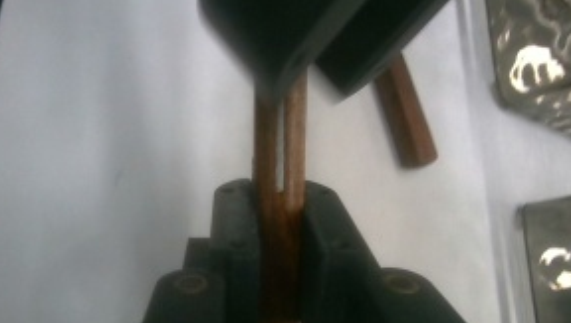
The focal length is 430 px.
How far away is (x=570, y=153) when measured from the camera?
0.297 metres

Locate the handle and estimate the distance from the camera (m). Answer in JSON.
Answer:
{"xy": [276, 276], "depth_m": 0.083}

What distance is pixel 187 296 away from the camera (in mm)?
61

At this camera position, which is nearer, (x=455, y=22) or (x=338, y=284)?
(x=338, y=284)

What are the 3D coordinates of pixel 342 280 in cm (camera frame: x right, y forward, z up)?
(0.9, 7.1, -2.0)

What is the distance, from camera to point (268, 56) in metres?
0.068

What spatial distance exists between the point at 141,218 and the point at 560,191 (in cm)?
25.7

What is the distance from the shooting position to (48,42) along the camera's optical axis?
0.114 meters

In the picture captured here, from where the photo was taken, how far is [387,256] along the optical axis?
0.173 m

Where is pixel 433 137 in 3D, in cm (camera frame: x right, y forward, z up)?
(6.3, 19.5, 1.0)

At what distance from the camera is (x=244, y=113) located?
0.149m

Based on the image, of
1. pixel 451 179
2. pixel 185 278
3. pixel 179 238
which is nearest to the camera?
pixel 185 278

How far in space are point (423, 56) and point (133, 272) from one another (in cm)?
17.6

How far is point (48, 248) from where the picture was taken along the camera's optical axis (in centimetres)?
10.0

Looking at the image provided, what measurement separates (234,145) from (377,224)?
0.224ft

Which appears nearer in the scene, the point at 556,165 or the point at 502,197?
the point at 502,197

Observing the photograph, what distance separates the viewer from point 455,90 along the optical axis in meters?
0.234

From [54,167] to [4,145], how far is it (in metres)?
0.013
